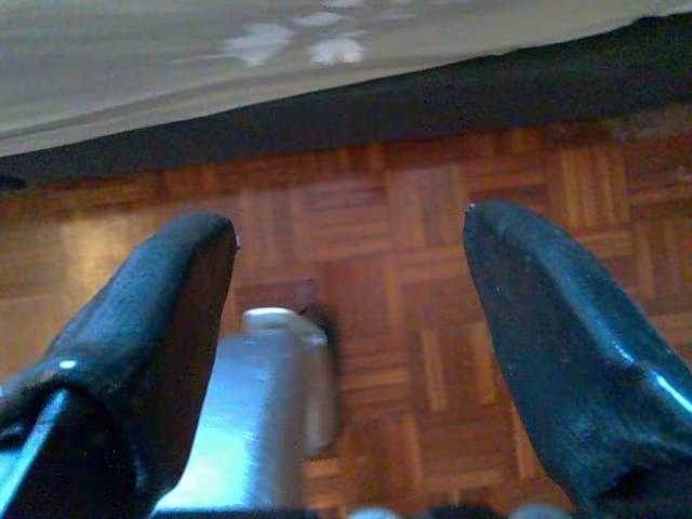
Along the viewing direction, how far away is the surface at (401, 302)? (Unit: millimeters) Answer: 699 millimeters from the camera.
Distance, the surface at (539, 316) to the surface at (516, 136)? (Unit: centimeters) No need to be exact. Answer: Somewhere around 72 centimeters.
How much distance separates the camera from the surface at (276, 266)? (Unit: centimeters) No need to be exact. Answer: Roughly 69 centimeters.
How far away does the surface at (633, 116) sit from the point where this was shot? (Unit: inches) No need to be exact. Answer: Looks like 28 inches.
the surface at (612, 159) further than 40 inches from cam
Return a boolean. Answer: false
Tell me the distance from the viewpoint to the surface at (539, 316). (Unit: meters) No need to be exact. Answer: The surface at (539, 316) sits about 0.07 meters away.
